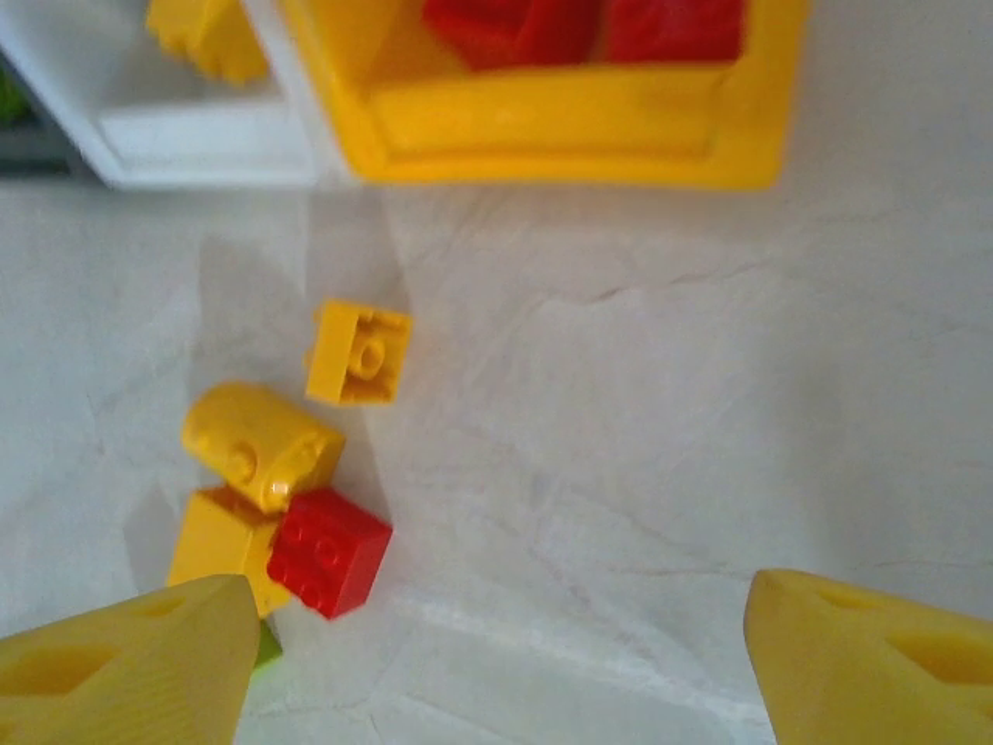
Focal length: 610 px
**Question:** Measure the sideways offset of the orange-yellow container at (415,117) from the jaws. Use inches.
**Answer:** Left by 0.9in

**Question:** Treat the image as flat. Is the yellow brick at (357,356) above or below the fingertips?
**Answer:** Above

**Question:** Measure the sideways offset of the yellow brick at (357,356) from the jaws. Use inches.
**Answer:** Left by 1.7in

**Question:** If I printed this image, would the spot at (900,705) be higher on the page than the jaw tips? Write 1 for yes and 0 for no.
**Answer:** 0

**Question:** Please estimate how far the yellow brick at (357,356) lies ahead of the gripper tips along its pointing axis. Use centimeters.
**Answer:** 10.8cm

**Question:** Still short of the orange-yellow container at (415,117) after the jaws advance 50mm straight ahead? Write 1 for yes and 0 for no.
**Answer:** 1

